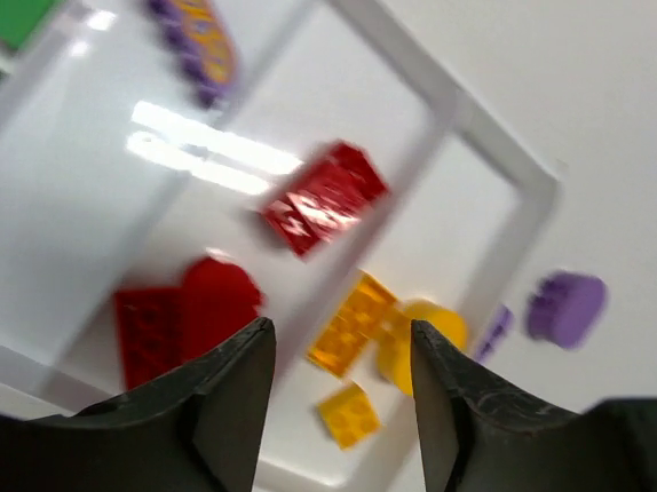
> Does the small purple lego near (568, 303) lie to the left of the claw here? Return JSON.
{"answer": false}
> To get to the white tray near (341, 74) in this view, which way must the small purple lego near (568, 303) slide, left or right? Return JSON.
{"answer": "left"}
> Is it true that advancing the gripper 400 mm would make its fingertips overshoot the white tray near (341, 74)? Return JSON.
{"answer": true}
